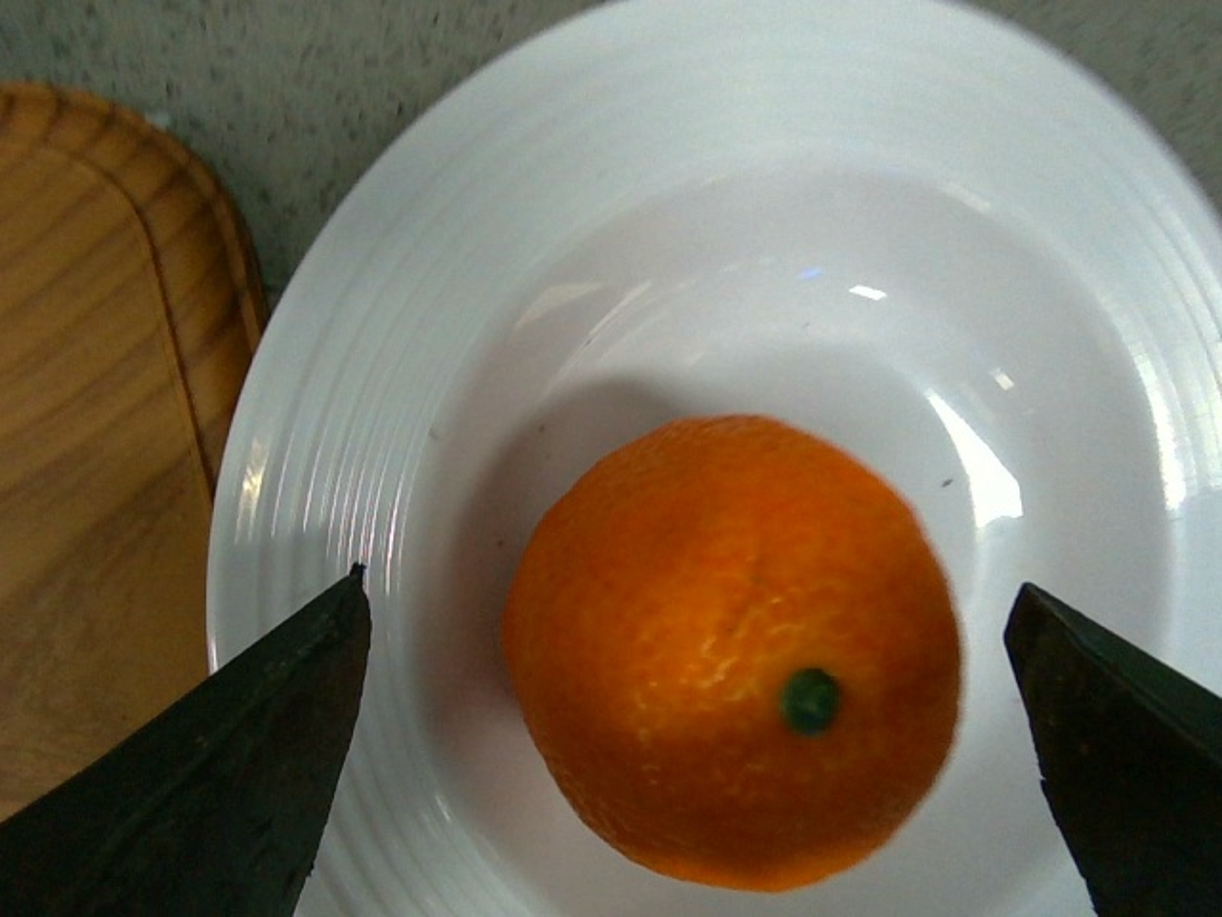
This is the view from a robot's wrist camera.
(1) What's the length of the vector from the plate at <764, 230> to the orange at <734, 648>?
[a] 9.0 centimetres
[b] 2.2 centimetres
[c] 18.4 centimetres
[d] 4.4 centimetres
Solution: [a]
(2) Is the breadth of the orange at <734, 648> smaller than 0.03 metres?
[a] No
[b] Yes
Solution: [a]
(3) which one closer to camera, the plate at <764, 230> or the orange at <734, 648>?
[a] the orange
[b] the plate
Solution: [a]
